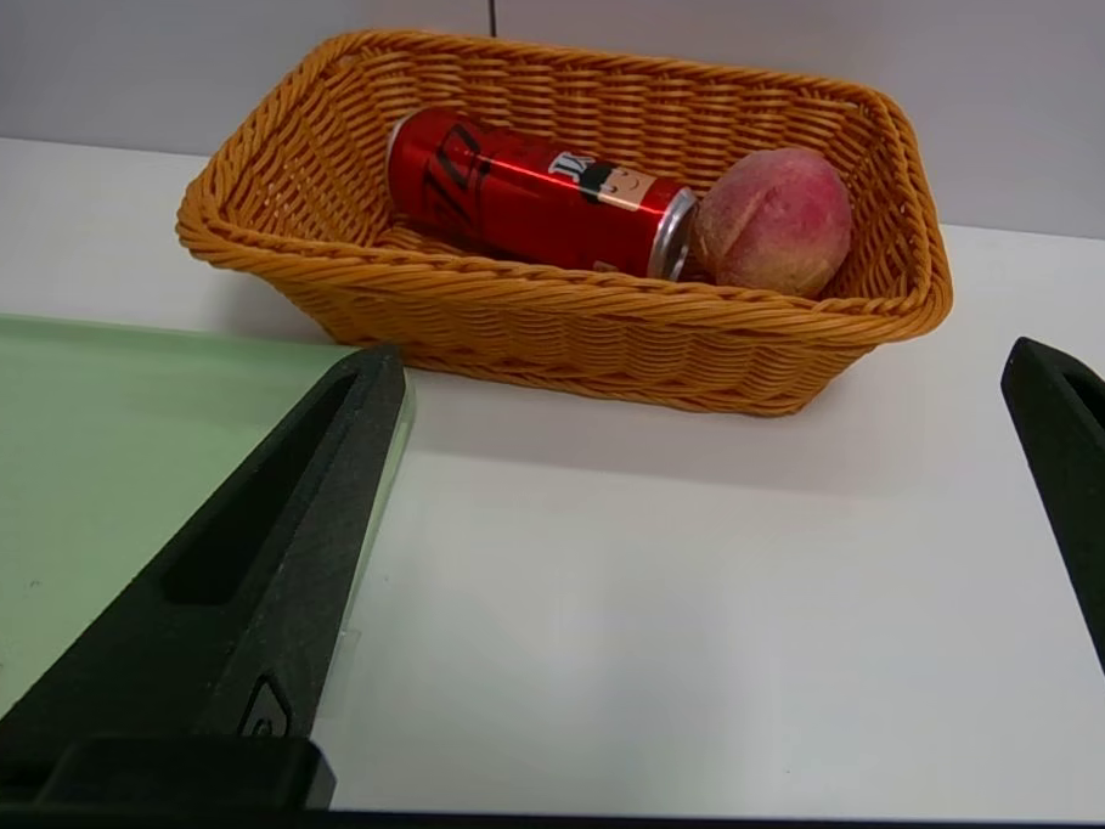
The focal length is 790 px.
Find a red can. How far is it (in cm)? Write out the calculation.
Pixel: (509, 191)
Endpoints: (388, 153), (686, 247)
Size in pixels = √((686 - 388)² + (247 - 153)²) = 312 px
Real size ≈ 15.6 cm
Depth = focal length × real size / size in pixels = 790 × 15.6 / 312 = 39.5 cm
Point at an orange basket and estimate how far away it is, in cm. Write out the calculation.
Pixel: (699, 347)
Endpoints: (198, 177), (948, 266)
Size in pixels = √((948 - 198)² + (266 - 177)²) = 755 px
Real size ≈ 29.7 cm
Depth = focal length × real size / size in pixels = 790 × 29.7 / 755 = 31.1 cm
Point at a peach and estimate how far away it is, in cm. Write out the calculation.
Pixel: (774, 219)
Endpoints: (698, 207), (850, 229)
Size in pixels = √((850 - 698)² + (229 - 207)²) = 154 px
Real size ≈ 7.0 cm
Depth = focal length × real size / size in pixels = 790 × 7.0 / 154 = 35.9 cm
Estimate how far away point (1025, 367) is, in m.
0.121
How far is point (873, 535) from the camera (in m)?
0.330
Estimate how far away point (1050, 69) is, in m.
0.416
